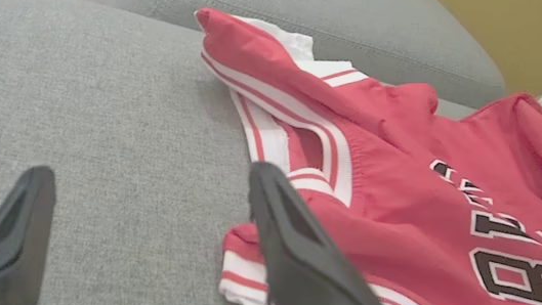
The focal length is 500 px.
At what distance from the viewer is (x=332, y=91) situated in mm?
307

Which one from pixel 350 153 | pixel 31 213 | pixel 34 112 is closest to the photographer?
pixel 31 213

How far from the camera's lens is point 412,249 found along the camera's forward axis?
0.246 meters

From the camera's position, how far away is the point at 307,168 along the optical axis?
286mm

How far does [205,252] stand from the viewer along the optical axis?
0.221 metres

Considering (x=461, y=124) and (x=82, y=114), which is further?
(x=461, y=124)

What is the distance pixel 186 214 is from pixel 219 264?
0.028 metres

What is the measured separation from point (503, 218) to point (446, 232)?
4.7 centimetres

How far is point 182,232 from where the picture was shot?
224 mm

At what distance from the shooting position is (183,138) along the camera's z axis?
275 millimetres

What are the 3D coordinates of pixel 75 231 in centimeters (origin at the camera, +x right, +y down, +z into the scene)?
(-8.0, 3.3, 19.6)

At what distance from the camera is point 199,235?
0.741 feet

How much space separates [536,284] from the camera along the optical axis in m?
0.286

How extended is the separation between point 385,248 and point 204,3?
0.437 metres

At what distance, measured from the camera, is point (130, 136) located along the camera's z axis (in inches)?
10.08

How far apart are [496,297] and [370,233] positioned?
7.6cm

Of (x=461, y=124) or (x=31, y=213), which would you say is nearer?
(x=31, y=213)

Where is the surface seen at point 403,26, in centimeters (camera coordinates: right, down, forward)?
(17.7, -17.6, 74.6)

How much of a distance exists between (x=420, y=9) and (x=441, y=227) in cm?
62.3

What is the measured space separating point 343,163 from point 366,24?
0.456 metres

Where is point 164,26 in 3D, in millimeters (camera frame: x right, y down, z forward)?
(-86, -104, 401)

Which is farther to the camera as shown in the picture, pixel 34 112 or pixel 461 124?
pixel 461 124

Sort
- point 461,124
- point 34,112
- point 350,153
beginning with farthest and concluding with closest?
point 461,124 → point 350,153 → point 34,112
